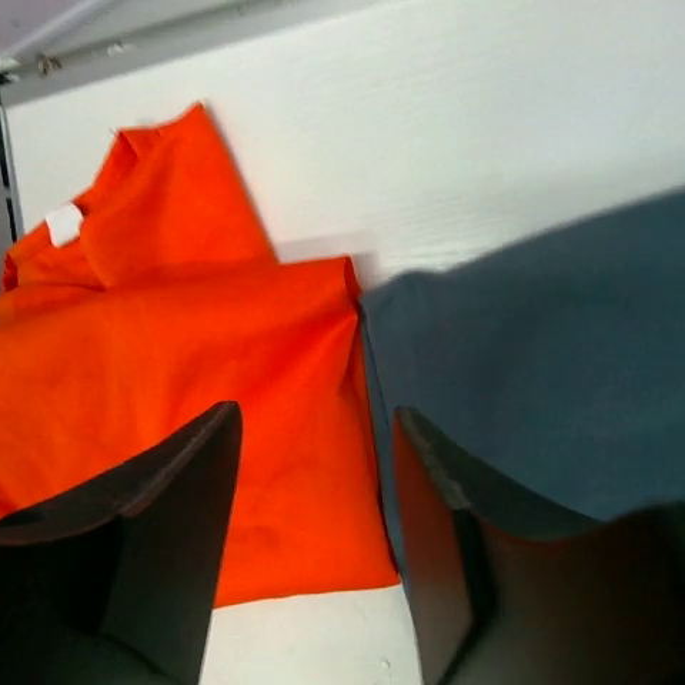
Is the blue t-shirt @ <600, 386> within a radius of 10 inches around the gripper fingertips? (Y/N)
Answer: Y
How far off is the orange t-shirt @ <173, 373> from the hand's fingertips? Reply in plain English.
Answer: The gap between the jaw tips and the orange t-shirt @ <173, 373> is about 13.1 centimeters.
